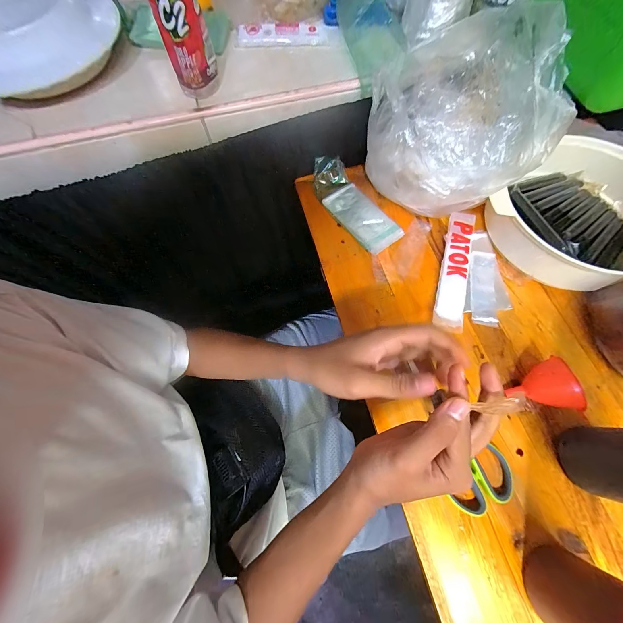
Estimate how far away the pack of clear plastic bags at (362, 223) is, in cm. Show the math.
Opposite edges: (335, 191), (389, 246)
Physical size ≈ 12.7 cm
Size in pixels = √((389 − 335)² + (246 − 191)²) = 77 px
Focal length ≈ 270 px
Distance = focal length × physical size ÷ size in pixels = 270 × 12.7 ÷ 77 = 44.5 cm
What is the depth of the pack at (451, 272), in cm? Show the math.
Opposite edges: (461, 212), (446, 329)
Physical size ≈ 17.4 cm
Size in pixels = √((461 − 446)² + (329 − 212)²) = 118 px
Distance = focal length × physical size ÷ size in pixels = 270 × 17.4 ÷ 118 = 39.8 cm
